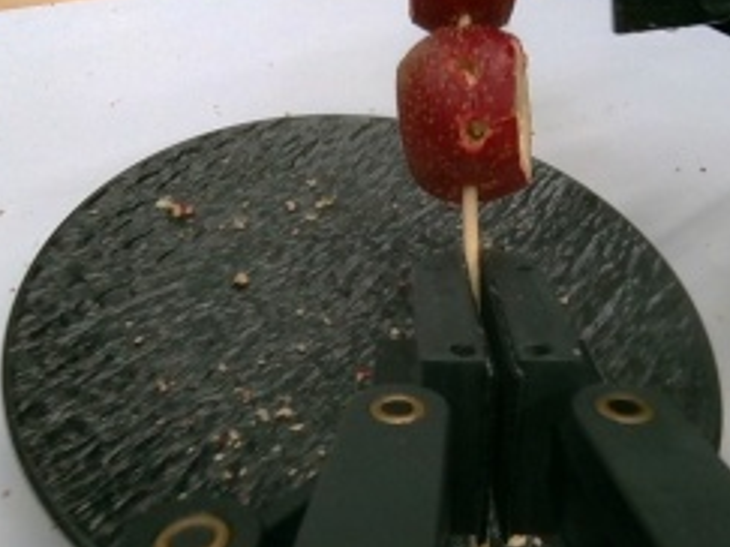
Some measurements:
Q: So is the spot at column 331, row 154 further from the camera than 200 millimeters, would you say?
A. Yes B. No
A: A.
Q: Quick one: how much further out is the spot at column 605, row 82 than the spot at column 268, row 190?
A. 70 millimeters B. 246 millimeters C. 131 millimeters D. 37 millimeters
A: C.
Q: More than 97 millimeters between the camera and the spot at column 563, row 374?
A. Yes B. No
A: B.
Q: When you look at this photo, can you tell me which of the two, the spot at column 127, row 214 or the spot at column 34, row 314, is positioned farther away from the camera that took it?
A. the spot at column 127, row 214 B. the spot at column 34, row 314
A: A.
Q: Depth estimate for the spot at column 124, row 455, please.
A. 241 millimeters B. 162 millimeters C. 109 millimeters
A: B.
